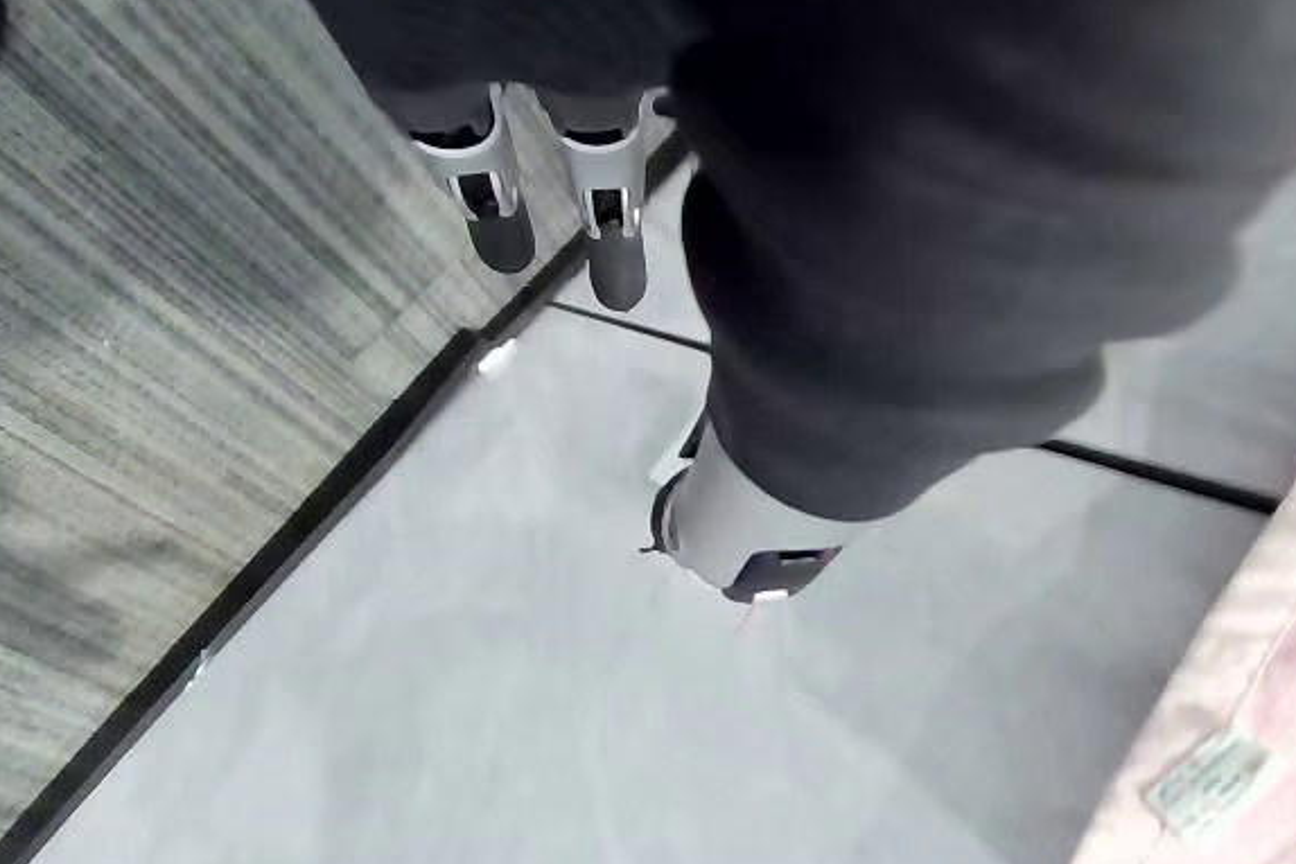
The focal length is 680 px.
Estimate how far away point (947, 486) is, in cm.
33.6
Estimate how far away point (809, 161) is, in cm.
6.1
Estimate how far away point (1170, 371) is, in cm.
31.9
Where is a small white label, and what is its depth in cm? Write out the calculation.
Location: (1218, 779)
Edges: (1167, 825), (1256, 745)
Span in pixels = √((1256 - 1167)² + (825 - 745)²) = 120 px
Real span ≈ 3.9 cm
Depth = focal length × real span / span in pixels = 680 × 3.9 / 120 = 22.1 cm
